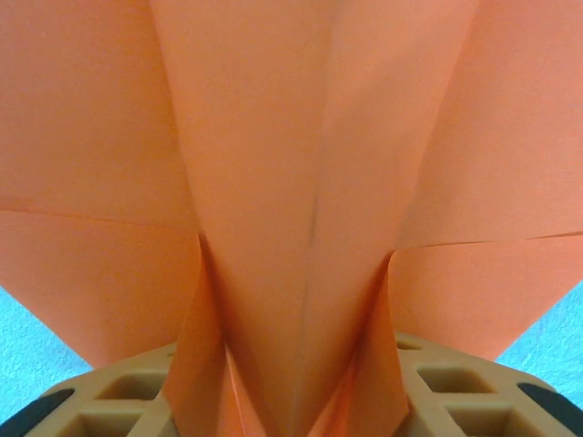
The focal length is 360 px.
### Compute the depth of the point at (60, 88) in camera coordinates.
About 7.7 centimetres.

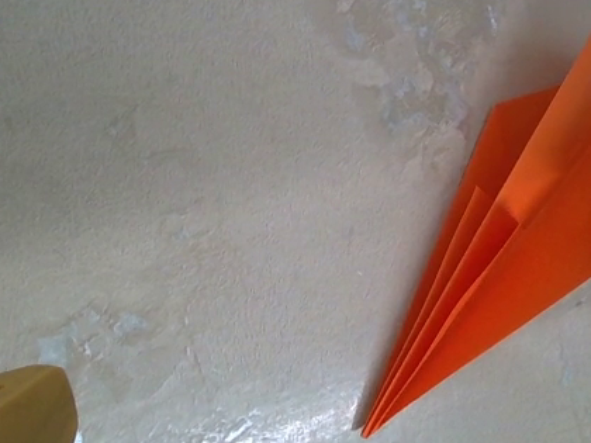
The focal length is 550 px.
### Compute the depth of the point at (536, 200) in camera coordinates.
About 21.6 centimetres.

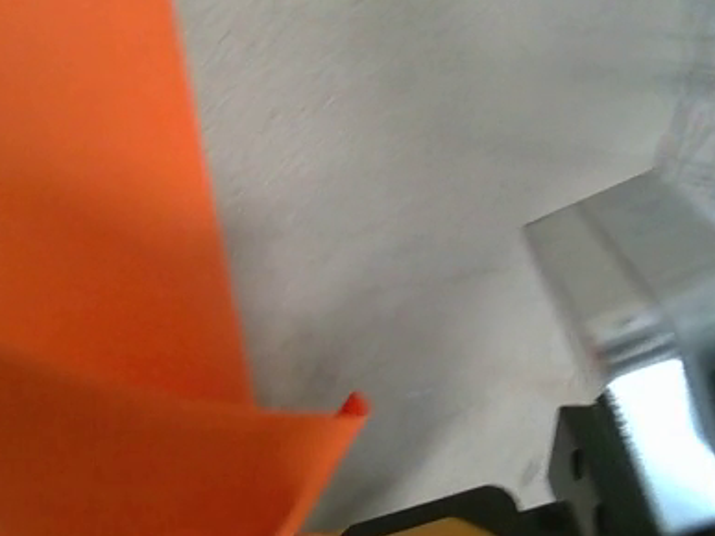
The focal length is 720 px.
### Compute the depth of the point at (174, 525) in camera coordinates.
About 8.3 centimetres.

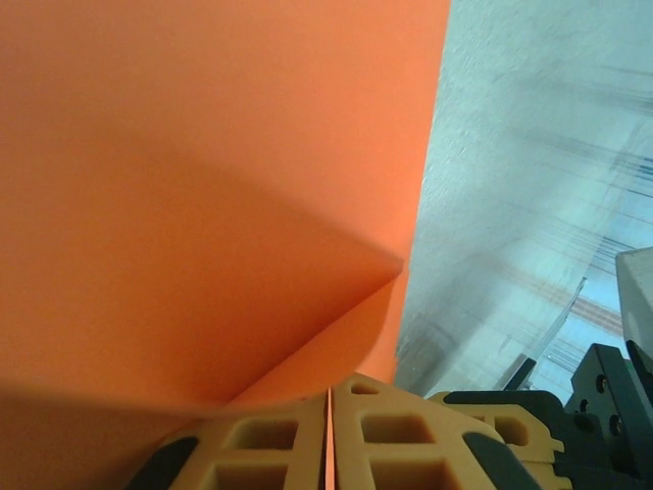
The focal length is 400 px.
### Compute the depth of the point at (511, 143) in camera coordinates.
About 12.3 centimetres.

